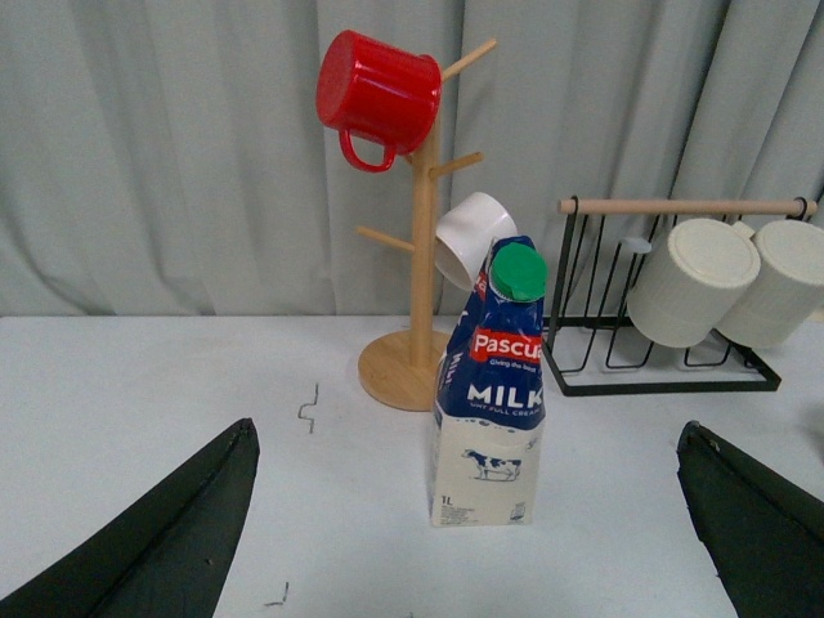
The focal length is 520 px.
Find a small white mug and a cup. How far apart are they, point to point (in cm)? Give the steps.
Small white mug: at (786, 292), depth ≈ 42.9 cm
Cup: at (379, 90), depth ≈ 34.2 cm
Gap in the image plane ≈ 36.2 cm
Depth gap = 42.9 − 34.2 = 8.7 cm
Total distance = √(gap in the image plane² + depth gap²) = √(36.2² + 8.7²) = 37.2 cm
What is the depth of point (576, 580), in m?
0.345
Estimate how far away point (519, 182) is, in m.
0.519
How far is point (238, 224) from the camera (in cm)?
53.3
